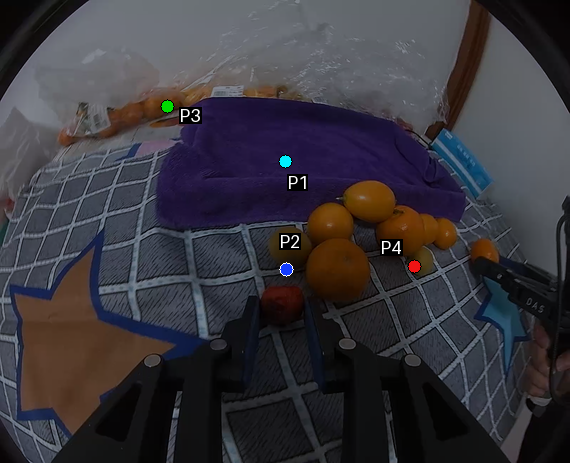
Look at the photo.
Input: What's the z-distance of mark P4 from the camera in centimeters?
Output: 15.8 cm
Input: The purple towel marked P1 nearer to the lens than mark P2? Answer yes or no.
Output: no
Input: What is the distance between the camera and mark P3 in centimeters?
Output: 27.6 cm
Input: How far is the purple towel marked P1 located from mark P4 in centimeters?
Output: 16.2 cm
